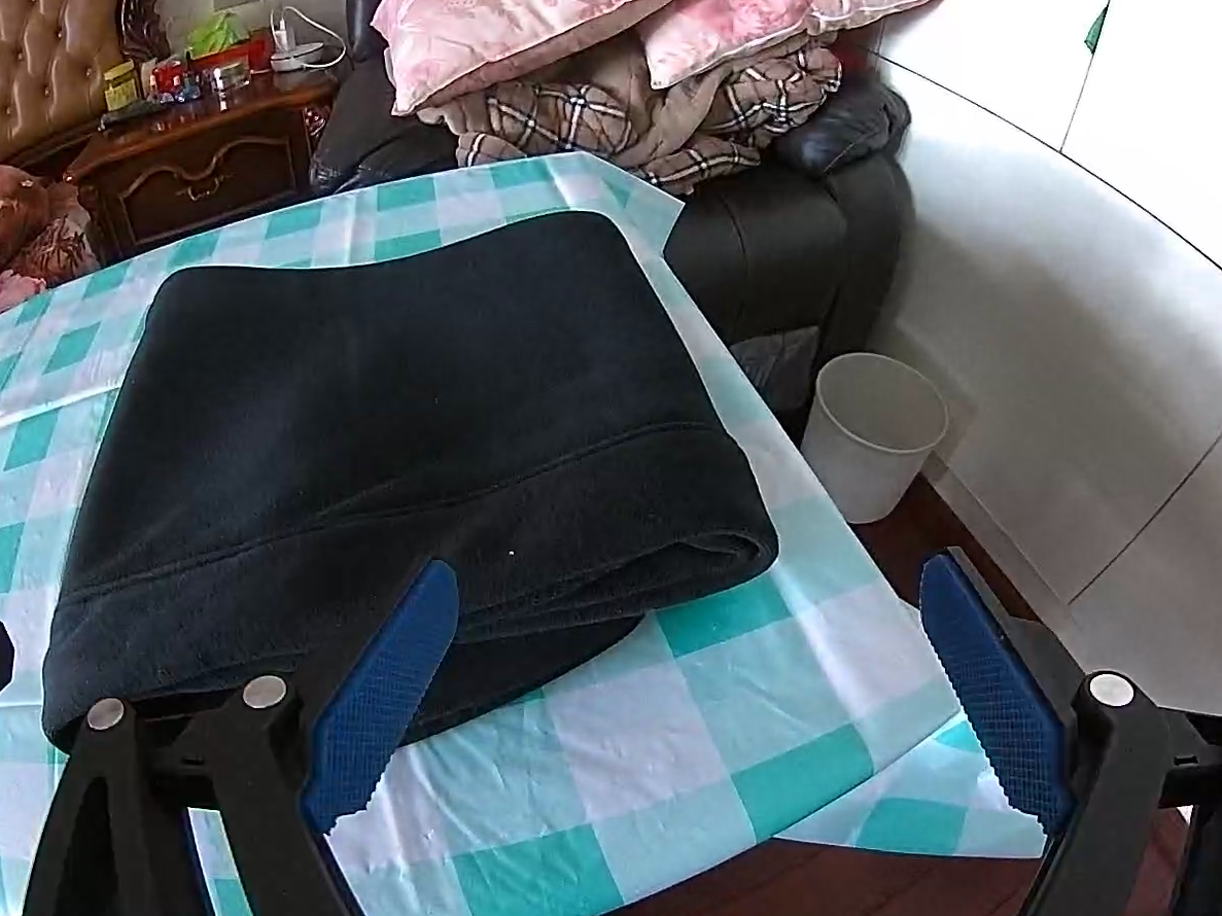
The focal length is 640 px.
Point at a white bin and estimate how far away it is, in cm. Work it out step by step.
Position in the image: (880, 417)
Edge pixels: (814, 399), (917, 469)
Apparent size = √((917 − 814)² + (469 − 399)²) = 125 px
True size ≈ 20.9 cm
Distance from the camera = focal length × true size / apparent size = 640 × 20.9 / 125 = 107.0 cm
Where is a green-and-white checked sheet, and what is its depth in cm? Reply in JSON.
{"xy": [748, 709], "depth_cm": 23.9}
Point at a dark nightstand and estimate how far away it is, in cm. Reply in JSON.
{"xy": [211, 162], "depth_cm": 84.5}
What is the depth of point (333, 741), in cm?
6.2
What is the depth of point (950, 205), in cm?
94.3
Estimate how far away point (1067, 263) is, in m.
0.777
